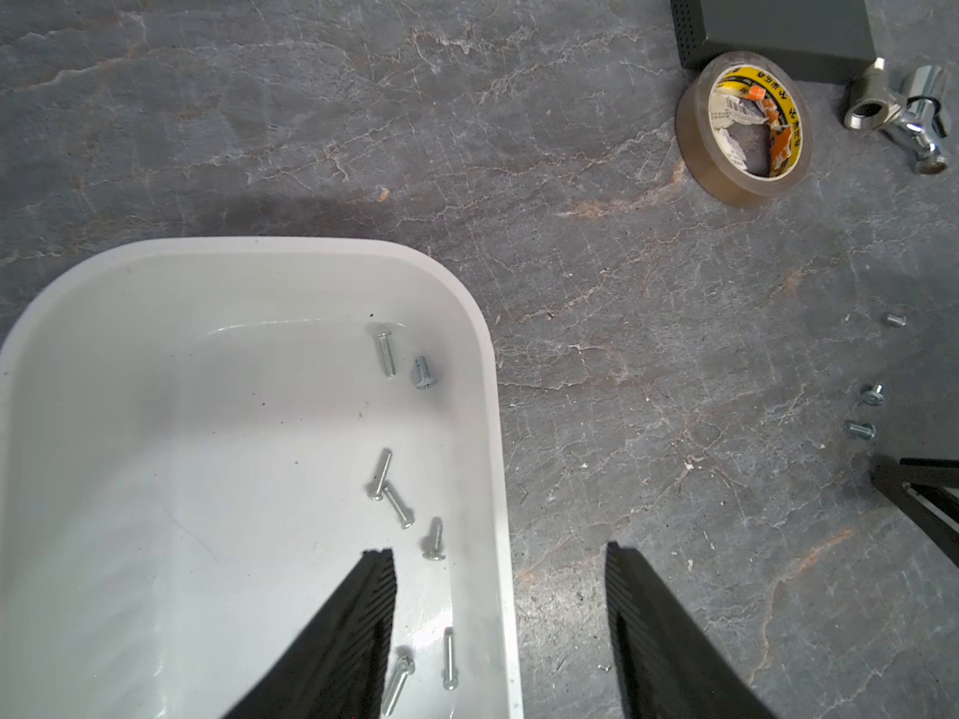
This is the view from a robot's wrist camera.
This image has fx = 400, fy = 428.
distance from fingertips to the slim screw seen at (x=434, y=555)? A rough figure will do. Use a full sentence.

The Euclidean distance from the gripper fingertips to the slim screw seen at (x=434, y=555) is 12 cm.

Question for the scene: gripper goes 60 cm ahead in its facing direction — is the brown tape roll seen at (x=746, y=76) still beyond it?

no

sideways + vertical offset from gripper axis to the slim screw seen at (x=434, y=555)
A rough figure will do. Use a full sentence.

Aligning the claw with the slim screw seen at (x=434, y=555) in the gripper's frame takes 3 cm to the left and 9 cm down.

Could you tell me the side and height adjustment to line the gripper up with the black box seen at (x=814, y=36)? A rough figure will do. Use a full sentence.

For the TCP to aim directly at the black box, the required in-plane correction is 23 cm to the right and 15 cm up.

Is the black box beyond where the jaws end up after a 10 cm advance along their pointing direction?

yes

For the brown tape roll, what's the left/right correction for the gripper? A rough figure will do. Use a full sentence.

Measured left/right from the fingertips, the brown tape roll sits 18 cm to the right.

